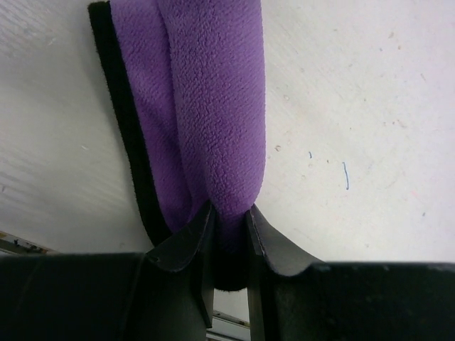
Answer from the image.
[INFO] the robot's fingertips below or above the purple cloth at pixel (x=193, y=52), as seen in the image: below
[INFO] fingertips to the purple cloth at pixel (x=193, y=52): 78 millimeters
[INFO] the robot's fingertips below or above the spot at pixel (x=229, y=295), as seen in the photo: above
